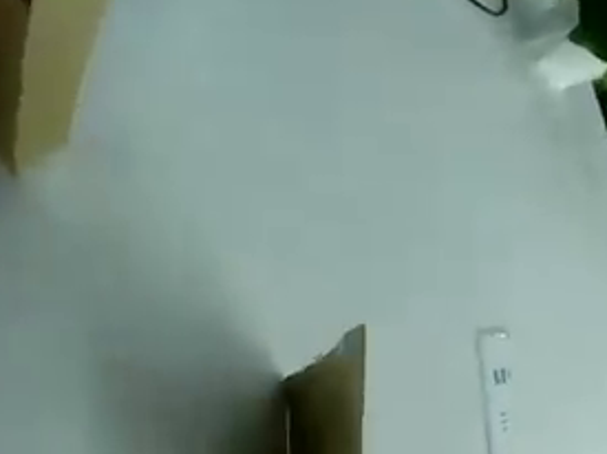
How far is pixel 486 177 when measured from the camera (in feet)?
1.551

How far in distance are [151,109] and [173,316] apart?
0.129m

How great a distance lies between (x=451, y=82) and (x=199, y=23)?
0.294 m

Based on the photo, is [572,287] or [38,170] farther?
[572,287]

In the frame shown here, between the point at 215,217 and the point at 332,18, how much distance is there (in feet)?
0.789

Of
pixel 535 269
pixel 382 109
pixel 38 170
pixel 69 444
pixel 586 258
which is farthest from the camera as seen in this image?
pixel 586 258

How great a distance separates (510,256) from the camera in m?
0.453

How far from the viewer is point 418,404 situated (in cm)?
31.8

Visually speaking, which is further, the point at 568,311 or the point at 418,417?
the point at 568,311

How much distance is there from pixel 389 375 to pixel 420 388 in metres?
0.033

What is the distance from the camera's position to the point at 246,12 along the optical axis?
34.8 cm

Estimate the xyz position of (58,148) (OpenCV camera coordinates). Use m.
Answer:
(-0.137, -0.051, 0.235)

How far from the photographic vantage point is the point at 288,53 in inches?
14.14

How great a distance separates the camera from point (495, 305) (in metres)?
0.411

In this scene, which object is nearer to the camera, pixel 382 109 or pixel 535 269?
pixel 382 109

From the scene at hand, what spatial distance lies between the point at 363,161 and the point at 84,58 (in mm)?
236

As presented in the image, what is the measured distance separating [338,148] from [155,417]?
231mm

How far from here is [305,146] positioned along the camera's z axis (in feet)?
1.105

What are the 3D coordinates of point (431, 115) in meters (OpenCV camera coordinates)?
(0.122, -0.115, 0.446)

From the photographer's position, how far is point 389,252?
0.351 metres

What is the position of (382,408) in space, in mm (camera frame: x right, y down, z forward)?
(53, 124, 299)

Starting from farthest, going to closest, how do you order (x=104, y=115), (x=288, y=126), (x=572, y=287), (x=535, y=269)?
1. (x=572, y=287)
2. (x=535, y=269)
3. (x=288, y=126)
4. (x=104, y=115)

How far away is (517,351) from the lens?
411 millimetres
